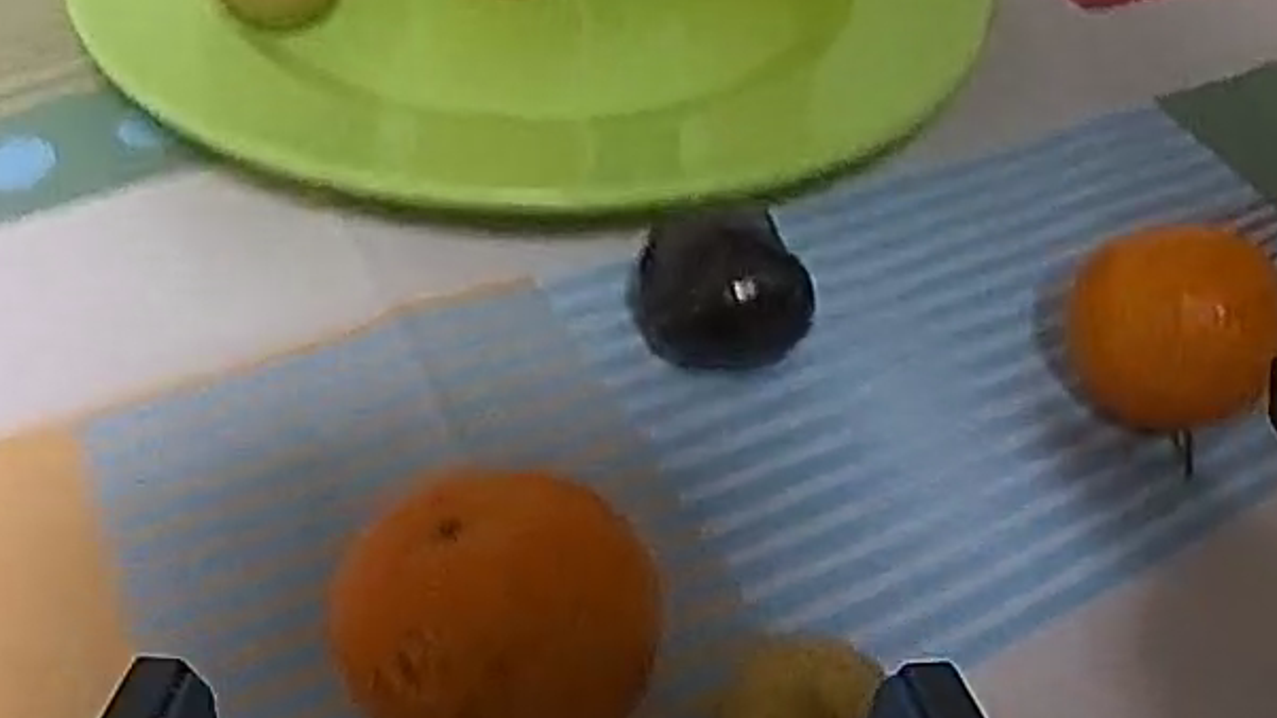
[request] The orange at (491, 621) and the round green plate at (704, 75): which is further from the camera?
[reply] round green plate
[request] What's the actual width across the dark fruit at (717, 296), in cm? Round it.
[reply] 3
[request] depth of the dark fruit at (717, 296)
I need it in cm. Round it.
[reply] 21
